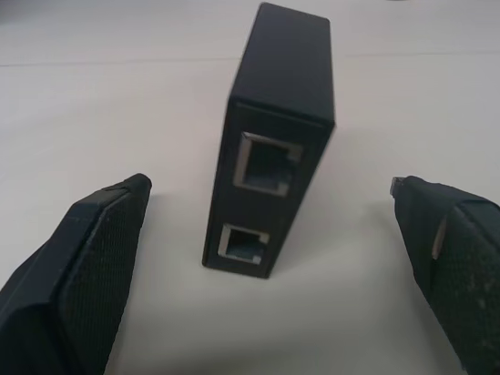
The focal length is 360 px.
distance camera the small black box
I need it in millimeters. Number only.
69
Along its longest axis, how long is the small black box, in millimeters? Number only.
71
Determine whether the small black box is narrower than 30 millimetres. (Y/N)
Y.
